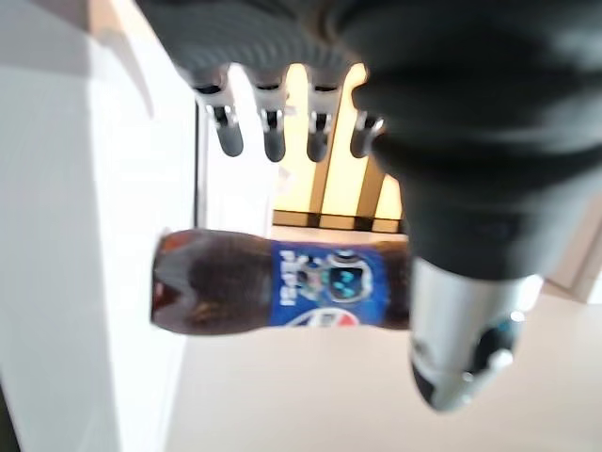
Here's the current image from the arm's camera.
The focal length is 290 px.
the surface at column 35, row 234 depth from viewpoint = 6.9 cm
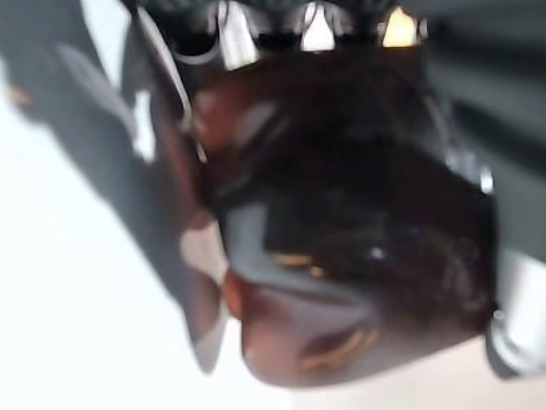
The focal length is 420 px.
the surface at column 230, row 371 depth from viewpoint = 13.8 cm
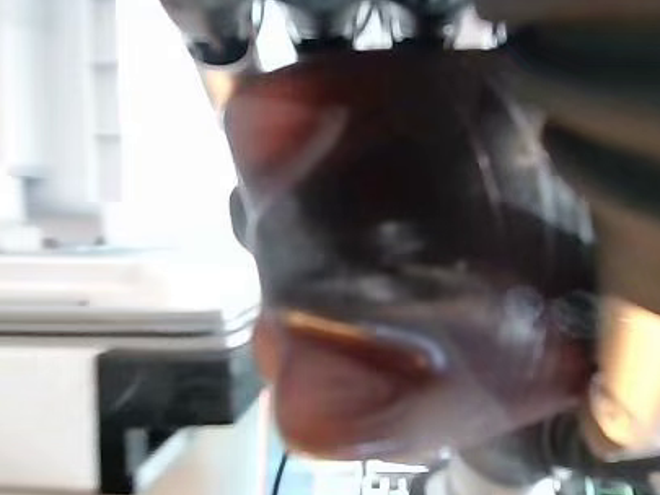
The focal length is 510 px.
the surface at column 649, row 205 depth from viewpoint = 5.6 cm
